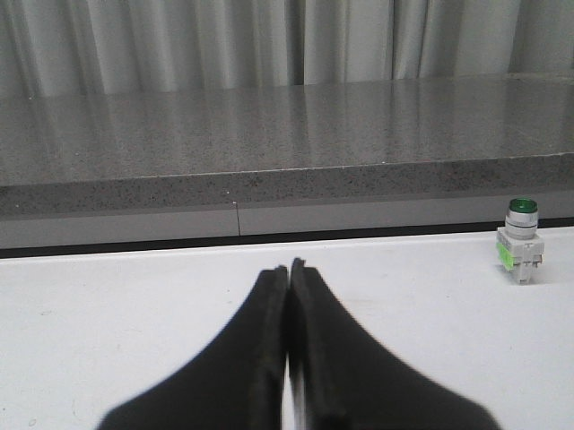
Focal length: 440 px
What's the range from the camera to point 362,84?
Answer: 1027 millimeters
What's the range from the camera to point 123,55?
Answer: 1076 millimeters
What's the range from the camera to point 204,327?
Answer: 405 millimeters
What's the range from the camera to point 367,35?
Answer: 1036 millimeters
